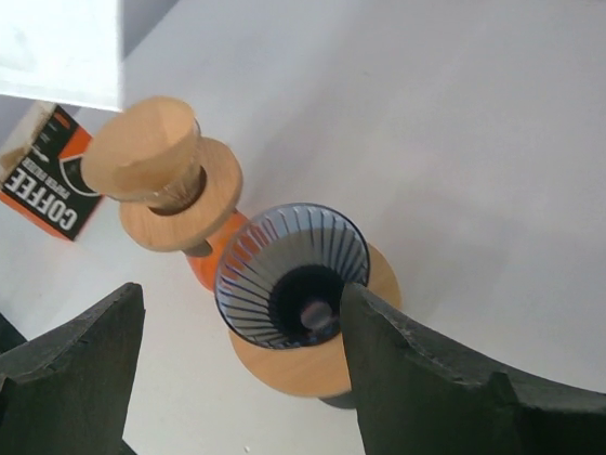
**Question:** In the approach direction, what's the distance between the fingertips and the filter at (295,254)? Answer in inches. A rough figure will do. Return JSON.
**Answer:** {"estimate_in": 4}

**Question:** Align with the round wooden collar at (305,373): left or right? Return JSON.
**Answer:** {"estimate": "right"}

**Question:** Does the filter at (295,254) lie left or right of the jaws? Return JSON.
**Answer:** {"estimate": "right"}

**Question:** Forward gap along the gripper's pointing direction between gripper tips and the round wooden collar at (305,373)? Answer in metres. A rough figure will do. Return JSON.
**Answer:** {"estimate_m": 0.04}

